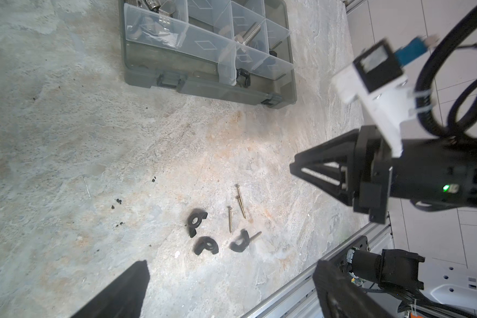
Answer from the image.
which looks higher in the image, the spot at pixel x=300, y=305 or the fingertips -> The fingertips.
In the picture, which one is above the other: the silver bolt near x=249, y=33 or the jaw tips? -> The silver bolt near x=249, y=33.
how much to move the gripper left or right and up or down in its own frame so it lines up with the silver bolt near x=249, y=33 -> Right: 3.7 centimetres / up: 14.0 centimetres.
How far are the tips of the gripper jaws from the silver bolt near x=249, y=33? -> 36.3 centimetres.
